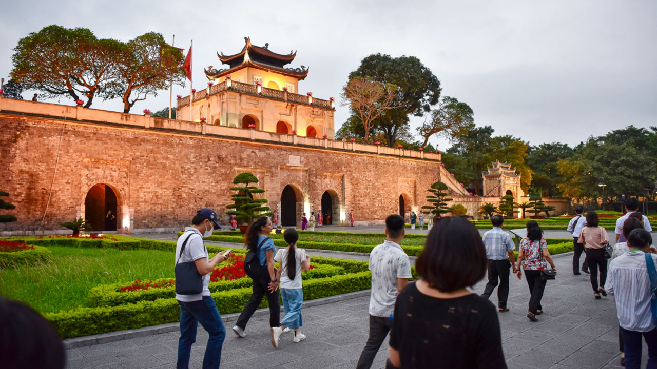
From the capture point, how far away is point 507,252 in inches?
239

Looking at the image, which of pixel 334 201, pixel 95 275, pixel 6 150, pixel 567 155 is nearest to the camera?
pixel 95 275

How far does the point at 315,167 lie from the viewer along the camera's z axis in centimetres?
2897

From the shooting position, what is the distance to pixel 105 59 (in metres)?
23.6

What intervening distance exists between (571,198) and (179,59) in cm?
3859

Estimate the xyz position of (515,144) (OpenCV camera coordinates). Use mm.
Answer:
(19605, -4180, 44750)

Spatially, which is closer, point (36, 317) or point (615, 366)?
point (36, 317)

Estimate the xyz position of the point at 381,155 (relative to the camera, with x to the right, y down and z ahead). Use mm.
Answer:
(4070, -2261, 32625)

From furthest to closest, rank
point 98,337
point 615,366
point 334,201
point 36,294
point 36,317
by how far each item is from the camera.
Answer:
point 334,201
point 36,294
point 98,337
point 615,366
point 36,317

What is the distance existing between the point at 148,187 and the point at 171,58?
8895mm

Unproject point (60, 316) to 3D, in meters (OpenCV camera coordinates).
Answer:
(-3.06, 1.52, 4.87)

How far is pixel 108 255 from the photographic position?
11.3 m

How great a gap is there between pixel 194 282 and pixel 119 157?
65.5 feet

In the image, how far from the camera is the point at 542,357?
4.34m

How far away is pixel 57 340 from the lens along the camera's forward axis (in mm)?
1014

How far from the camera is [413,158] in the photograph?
114 ft

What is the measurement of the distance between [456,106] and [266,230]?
3753 centimetres

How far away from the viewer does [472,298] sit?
1800 mm

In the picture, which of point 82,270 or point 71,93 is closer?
point 82,270

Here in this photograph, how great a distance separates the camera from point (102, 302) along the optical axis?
5723mm

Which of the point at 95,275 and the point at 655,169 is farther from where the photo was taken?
the point at 655,169

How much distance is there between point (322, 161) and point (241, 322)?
966 inches

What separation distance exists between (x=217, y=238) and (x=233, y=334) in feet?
42.0
